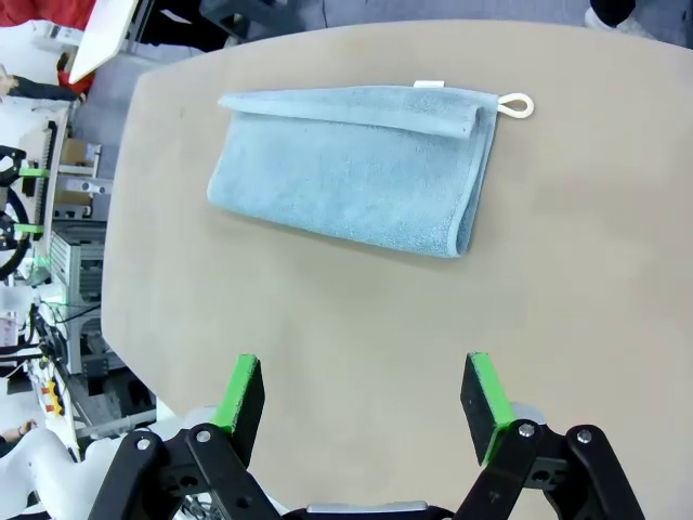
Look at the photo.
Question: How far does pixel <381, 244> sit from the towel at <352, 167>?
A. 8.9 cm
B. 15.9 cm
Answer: A. 8.9 cm

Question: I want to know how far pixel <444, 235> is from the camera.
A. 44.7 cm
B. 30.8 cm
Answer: B. 30.8 cm

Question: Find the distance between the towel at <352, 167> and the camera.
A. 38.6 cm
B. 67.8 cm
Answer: A. 38.6 cm

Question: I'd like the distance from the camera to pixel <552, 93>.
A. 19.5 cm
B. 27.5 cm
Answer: B. 27.5 cm

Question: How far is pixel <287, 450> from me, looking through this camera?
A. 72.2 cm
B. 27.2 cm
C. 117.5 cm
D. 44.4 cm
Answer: D. 44.4 cm

